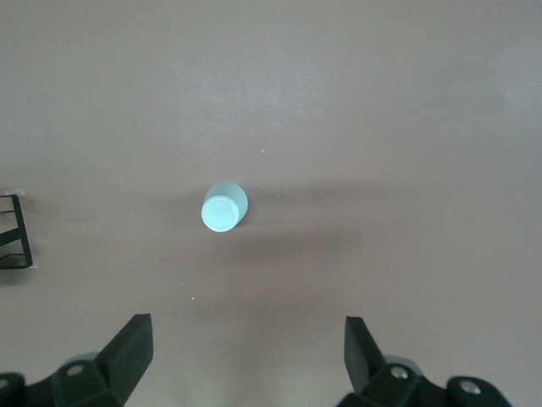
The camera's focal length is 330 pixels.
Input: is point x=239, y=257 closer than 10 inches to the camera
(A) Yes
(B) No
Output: (B) No
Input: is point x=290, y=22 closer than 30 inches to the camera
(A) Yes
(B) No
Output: (A) Yes
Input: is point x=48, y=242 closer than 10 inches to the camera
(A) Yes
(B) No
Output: (B) No
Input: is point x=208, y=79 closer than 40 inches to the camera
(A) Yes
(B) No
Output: (A) Yes
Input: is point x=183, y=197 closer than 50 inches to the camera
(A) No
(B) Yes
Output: (B) Yes
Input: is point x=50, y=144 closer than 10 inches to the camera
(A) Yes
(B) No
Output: (B) No
